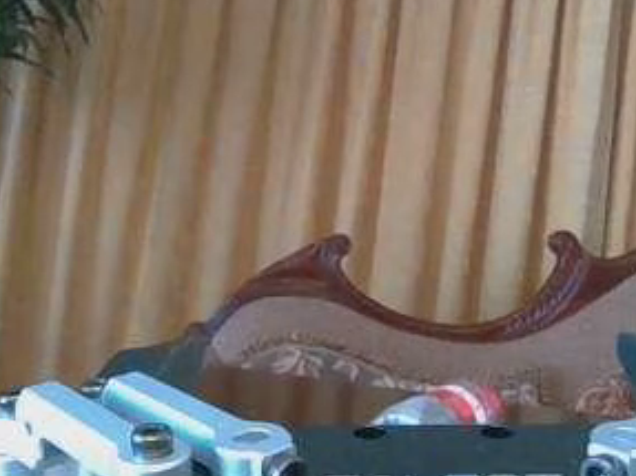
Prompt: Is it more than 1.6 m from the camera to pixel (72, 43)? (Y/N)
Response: Y

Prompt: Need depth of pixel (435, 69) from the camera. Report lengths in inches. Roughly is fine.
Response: I'd estimate 105 in.

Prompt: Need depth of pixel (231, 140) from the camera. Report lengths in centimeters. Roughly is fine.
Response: 272 cm, roughly.

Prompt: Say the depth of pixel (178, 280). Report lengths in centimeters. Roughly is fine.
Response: About 278 cm from the camera.

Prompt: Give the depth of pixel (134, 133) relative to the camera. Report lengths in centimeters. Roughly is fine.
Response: Maybe 273 cm.

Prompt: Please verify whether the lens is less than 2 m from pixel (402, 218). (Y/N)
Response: N

